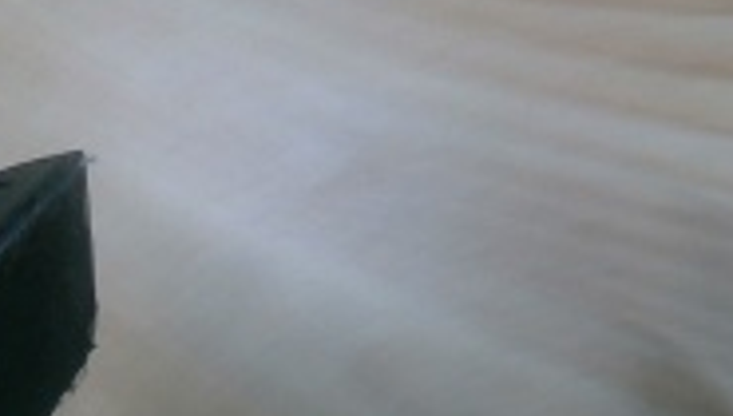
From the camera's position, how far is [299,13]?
0.156 metres

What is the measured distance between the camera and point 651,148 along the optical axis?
134 mm

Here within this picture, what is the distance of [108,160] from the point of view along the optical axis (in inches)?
5.63

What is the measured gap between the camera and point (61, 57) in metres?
0.156

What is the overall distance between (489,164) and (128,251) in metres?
0.058

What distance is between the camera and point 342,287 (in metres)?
0.127

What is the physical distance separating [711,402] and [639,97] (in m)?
0.050

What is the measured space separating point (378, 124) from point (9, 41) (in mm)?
74

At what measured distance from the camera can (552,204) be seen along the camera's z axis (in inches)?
5.14

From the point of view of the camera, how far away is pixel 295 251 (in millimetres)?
131

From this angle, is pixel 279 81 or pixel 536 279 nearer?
pixel 536 279

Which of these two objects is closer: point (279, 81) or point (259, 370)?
point (259, 370)

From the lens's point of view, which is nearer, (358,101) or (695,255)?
(695,255)

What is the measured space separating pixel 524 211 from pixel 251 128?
4.7 cm

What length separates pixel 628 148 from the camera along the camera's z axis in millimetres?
134

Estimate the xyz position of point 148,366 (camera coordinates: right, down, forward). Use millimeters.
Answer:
(-31, 23, 123)

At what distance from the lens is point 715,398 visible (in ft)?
0.372

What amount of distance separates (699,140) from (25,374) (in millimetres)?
102

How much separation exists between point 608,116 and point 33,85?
0.100m

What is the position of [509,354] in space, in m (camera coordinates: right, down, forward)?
(0.019, 0.020, 0.119)

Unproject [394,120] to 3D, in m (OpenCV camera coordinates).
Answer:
(0.004, -0.014, 0.141)
